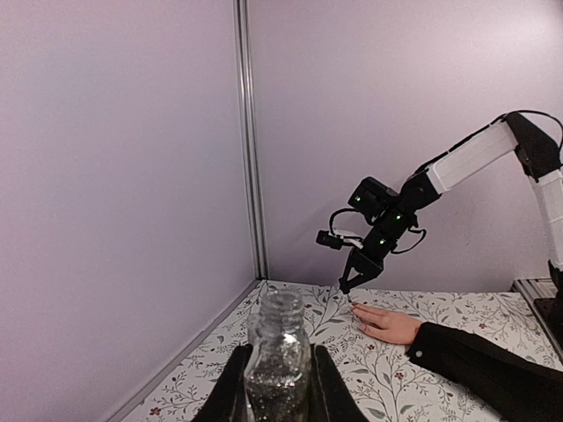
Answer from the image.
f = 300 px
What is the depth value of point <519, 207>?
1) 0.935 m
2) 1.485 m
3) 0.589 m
3
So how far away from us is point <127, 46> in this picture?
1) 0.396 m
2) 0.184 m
1
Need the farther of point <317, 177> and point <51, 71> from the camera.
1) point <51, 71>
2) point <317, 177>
2
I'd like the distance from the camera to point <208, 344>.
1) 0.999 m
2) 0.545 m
2
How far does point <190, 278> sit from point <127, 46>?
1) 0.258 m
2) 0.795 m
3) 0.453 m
3
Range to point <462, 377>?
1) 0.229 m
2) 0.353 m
2
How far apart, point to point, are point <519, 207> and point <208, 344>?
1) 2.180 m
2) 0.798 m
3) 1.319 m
2
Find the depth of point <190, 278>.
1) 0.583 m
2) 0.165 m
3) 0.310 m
1
